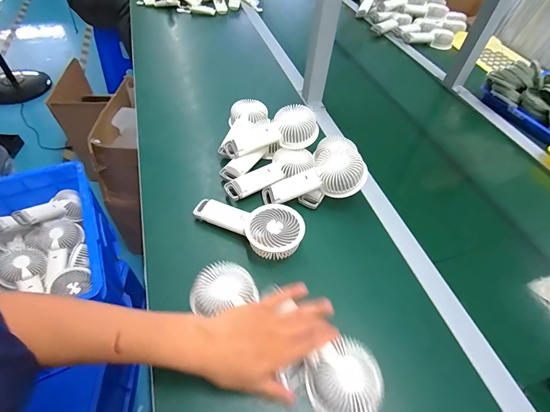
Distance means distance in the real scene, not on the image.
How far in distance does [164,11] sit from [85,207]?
2.607 feet

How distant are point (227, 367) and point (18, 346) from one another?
0.620ft

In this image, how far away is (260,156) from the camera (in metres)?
0.603

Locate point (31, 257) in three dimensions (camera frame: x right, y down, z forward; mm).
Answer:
(-516, 109, 655)

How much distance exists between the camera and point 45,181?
2.542ft

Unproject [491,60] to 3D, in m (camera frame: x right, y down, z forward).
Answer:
(0.702, -0.472, 1.000)

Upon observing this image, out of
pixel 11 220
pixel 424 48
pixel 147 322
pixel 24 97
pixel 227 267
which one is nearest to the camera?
pixel 147 322

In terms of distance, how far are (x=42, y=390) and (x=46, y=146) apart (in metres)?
1.360

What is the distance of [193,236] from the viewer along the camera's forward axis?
3.056 ft

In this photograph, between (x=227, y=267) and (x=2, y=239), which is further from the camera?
(x=2, y=239)

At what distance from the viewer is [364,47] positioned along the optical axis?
1.110 meters

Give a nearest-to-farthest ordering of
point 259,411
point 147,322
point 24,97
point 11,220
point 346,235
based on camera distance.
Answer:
point 147,322 < point 259,411 < point 346,235 < point 11,220 < point 24,97

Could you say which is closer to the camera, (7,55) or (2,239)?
(2,239)

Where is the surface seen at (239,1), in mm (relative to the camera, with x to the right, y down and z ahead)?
(-133, -761, 1145)

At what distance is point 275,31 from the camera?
86.23 inches

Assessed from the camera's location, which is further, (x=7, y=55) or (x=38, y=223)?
(x=7, y=55)

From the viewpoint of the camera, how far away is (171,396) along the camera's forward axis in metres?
0.367

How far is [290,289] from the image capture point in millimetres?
407

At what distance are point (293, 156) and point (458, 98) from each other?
0.600 metres

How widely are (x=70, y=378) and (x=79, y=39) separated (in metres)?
2.362

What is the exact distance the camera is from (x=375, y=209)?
537mm

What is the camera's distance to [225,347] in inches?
13.54

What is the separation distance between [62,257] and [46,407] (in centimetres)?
37.1
